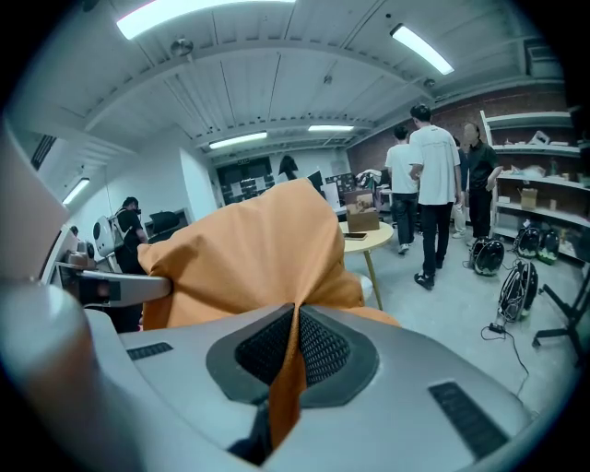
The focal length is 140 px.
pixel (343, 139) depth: 415 cm
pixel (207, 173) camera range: 307 cm
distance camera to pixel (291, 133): 335 cm
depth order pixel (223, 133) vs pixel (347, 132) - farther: Pixel (347, 132)
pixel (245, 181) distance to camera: 421 cm
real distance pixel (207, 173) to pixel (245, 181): 132 cm
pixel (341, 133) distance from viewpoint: 355 cm
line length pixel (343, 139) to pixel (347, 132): 60 cm
